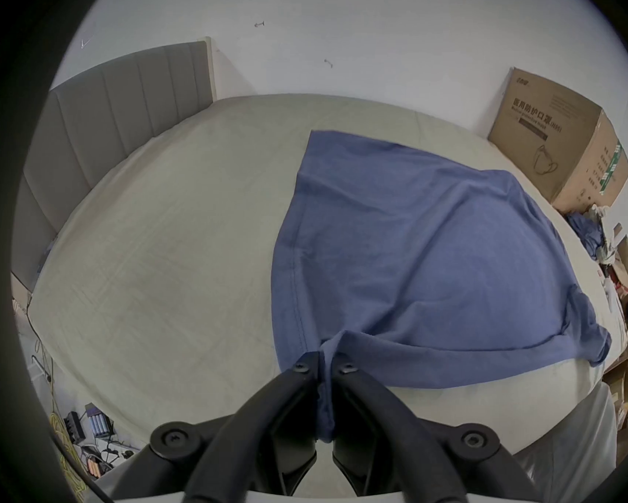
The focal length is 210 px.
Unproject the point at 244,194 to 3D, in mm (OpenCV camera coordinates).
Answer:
(-96, -79, 276)

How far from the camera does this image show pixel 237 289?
18.4 centimetres

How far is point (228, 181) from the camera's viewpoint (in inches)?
11.82

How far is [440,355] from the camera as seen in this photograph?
0.140m

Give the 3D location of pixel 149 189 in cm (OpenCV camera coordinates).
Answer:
(-30.6, -11.8, 30.1)

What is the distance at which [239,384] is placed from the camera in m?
0.132

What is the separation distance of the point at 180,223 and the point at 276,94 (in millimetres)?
955

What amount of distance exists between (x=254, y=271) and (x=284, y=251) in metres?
0.036

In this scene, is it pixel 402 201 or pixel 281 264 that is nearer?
pixel 281 264

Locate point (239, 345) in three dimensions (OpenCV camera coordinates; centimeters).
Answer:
(-6.1, 7.5, 15.2)

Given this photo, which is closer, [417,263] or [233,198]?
[417,263]

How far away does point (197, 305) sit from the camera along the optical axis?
17.2cm

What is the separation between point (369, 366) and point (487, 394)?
0.440 ft

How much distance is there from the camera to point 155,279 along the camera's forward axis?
0.187m

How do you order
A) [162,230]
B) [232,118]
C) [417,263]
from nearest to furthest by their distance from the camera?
[417,263] → [162,230] → [232,118]

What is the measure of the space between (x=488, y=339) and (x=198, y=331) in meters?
0.280

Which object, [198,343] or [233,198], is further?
[233,198]

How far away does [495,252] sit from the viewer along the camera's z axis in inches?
8.92

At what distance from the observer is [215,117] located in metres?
0.578

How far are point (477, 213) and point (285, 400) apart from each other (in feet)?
1.258

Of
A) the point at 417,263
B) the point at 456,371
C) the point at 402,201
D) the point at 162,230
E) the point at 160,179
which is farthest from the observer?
the point at 160,179

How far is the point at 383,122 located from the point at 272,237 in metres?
0.555

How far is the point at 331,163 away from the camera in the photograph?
0.336 meters
